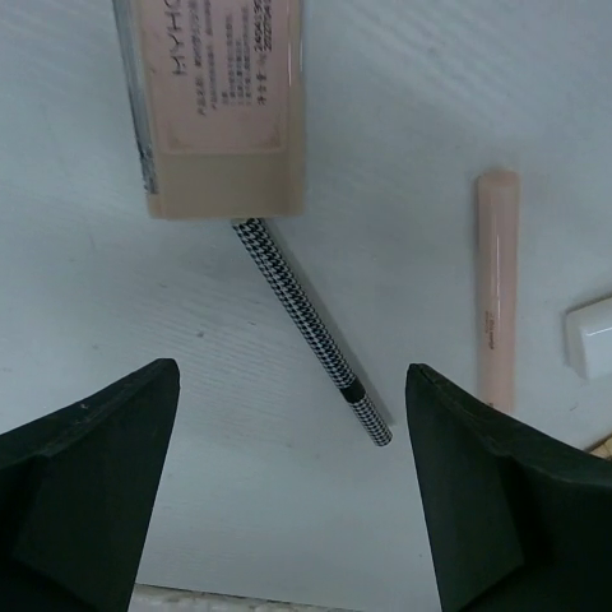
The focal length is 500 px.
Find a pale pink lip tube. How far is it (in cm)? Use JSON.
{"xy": [497, 185], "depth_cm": 15.9}
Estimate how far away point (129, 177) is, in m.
0.148
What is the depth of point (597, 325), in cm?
19.2
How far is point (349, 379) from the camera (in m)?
0.203
